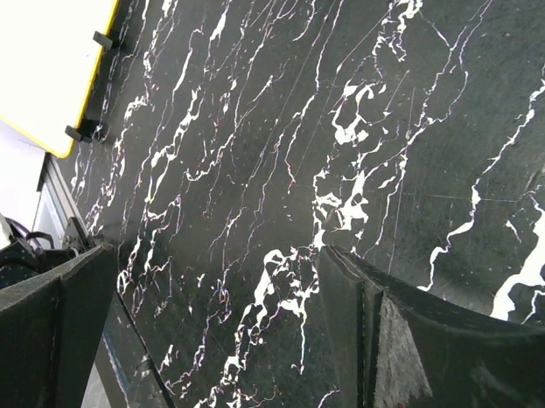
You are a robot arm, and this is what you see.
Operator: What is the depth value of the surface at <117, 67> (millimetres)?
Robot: Maybe 526 millimeters.
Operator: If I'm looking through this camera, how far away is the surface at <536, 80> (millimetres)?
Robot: Maybe 190 millimeters.
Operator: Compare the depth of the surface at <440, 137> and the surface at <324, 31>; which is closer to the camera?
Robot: Pretty sure it's the surface at <440, 137>.
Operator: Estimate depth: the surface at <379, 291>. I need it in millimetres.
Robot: 95 millimeters from the camera.
